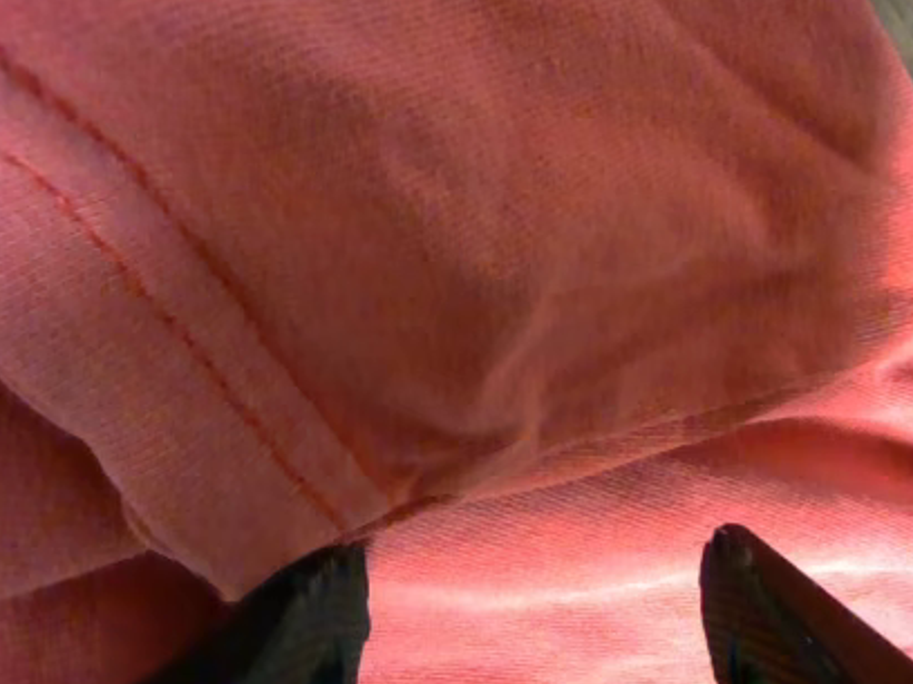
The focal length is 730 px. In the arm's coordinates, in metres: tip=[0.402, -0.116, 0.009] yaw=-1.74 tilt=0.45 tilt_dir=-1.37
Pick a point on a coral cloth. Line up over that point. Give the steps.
Coral cloth: pixel (448, 217)
Where the gripper would land: (487, 505)
Error right in the image ≈ -0.005 m
Error up in the image ≈ 0.044 m
Image right, in the arm's axes = (cos(yaw), sin(yaw)) = (cos(-1.74), sin(-1.74)) = (-0.168, -0.986)
Image up, in the arm's axes = (-sin(yaw), cos(yaw)) = (0.986, -0.168)
Move = error right × image right + error up × image up = -0.005 × (-0.168, -0.986) + 0.044 × (0.986, -0.168) = (0.044, -0.002) m
New position = tip + move = (0.402, -0.116) + (0.044, -0.002) = (0.446, -0.118) m
Distance to move = √(0.044² + (-0.002)²) = 0.044 m
Lined up already (within 0.02 m)? 0.044 ≥ 0.02, so no
